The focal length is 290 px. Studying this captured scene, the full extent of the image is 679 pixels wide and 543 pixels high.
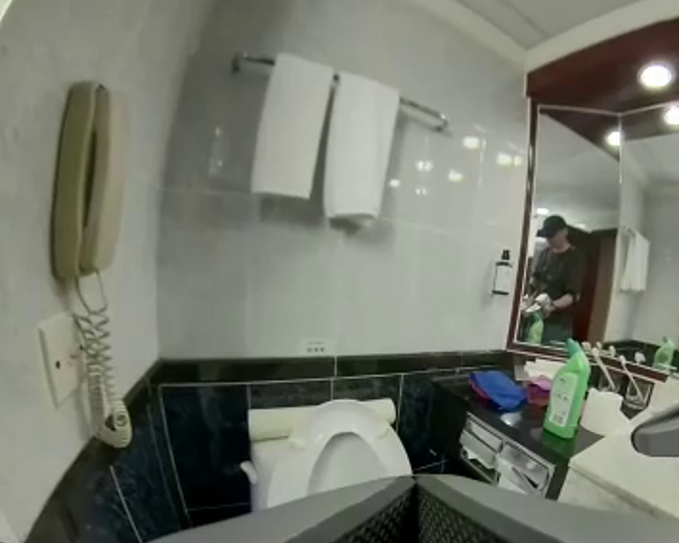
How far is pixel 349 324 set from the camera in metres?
0.815

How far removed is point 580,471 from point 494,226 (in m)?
0.838

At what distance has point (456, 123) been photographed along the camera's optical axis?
0.902 m

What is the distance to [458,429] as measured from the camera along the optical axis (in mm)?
745

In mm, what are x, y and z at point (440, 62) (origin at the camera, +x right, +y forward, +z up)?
(300, 879, 735)

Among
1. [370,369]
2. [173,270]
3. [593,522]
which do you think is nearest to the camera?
[593,522]

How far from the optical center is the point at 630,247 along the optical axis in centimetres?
134.3

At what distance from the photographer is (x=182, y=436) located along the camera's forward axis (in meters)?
0.685

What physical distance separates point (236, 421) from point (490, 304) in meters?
0.924

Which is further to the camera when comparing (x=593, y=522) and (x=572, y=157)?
(x=572, y=157)

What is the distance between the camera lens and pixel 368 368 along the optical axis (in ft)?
2.731

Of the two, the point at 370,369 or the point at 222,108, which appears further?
the point at 370,369

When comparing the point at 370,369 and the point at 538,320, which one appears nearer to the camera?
the point at 370,369

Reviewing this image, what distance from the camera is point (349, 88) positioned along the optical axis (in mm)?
715

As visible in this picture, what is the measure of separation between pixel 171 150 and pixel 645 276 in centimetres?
269.8

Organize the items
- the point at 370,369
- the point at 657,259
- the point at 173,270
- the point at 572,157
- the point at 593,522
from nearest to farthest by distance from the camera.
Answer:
the point at 593,522 → the point at 173,270 → the point at 370,369 → the point at 572,157 → the point at 657,259

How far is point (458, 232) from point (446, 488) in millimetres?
933

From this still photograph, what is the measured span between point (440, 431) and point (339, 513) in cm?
94.8

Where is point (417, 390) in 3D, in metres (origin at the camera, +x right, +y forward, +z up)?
(0.252, 0.884, -0.399)

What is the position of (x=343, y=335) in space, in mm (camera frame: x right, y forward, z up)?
(7, 811, -179)

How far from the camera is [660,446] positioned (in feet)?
0.328

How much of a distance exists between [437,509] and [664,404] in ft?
3.653

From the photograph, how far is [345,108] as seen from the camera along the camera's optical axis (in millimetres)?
713
